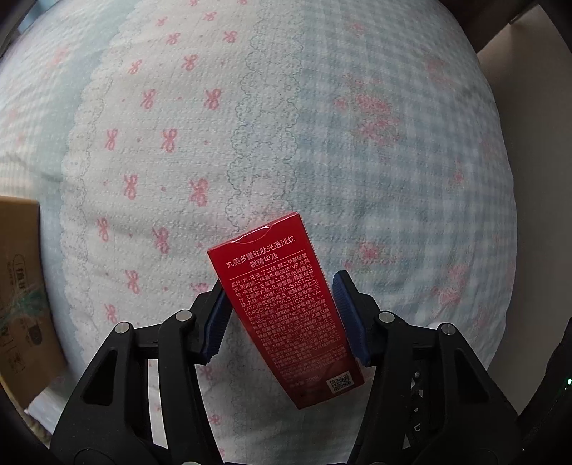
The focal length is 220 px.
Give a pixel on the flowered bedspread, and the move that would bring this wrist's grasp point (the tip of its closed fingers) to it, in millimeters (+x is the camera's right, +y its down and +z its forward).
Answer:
(250,125), offset (-21, -90, -8)

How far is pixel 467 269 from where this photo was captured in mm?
143

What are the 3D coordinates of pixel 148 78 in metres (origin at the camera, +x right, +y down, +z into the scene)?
(-0.099, -0.100, 0.111)

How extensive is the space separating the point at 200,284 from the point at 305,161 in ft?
0.31

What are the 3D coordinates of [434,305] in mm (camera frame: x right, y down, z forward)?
(119, 70, 138)

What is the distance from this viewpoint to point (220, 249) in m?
0.08

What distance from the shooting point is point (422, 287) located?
0.14 m

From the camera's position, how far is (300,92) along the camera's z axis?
0.416 ft

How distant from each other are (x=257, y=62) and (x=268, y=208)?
0.10m

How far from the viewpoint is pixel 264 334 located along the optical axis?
8.5cm

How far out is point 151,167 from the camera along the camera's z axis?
4.47 inches

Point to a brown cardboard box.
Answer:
(18, 286)

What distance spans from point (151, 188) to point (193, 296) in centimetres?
7.0

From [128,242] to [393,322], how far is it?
148 mm

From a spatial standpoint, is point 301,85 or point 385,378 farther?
point 301,85

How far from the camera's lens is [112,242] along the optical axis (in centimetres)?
11.0

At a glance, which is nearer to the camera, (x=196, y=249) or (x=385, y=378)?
(x=385, y=378)

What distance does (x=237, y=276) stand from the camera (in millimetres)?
85

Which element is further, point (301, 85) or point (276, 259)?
point (301, 85)
